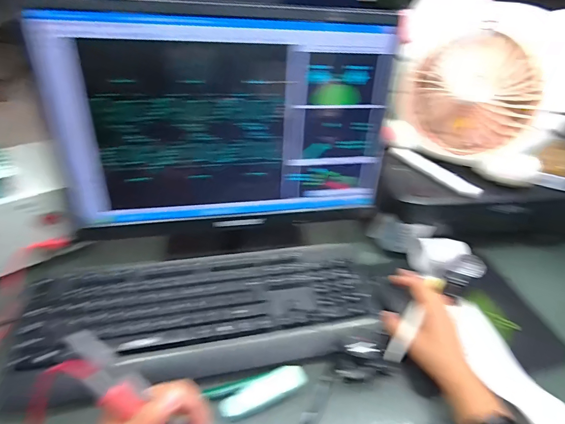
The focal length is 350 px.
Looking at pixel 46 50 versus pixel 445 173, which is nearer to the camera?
pixel 46 50

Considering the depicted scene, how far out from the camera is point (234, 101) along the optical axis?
445 mm

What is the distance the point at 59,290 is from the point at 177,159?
0.219 m

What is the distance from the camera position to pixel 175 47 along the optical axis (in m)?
0.866

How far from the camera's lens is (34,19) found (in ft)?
1.151

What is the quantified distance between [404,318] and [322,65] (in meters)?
0.339

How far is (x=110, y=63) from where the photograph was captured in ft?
2.564

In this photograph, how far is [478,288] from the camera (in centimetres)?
55.5

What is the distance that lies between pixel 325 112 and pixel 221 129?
0.471 ft

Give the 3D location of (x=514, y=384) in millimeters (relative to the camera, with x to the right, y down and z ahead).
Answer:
(280, 207, 427)

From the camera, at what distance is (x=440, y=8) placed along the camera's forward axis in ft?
1.714

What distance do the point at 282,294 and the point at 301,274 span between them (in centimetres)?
4.2

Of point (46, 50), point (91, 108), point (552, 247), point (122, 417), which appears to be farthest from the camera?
point (552, 247)

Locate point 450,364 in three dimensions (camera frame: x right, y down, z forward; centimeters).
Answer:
(19.4, 17.5, 41.0)

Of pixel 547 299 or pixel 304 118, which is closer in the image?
pixel 304 118

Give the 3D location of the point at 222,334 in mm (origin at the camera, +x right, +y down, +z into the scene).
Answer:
(-72, 147, 430)

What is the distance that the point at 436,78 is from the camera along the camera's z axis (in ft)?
1.835

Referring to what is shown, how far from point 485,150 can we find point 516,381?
33.0 cm

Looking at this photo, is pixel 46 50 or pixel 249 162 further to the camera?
pixel 249 162

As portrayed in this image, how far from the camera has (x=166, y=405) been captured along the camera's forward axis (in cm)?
27.5

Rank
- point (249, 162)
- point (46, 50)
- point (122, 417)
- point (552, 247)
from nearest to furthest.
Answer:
point (122, 417), point (46, 50), point (249, 162), point (552, 247)

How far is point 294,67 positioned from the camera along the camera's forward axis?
438 millimetres

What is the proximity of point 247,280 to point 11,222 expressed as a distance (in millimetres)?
322
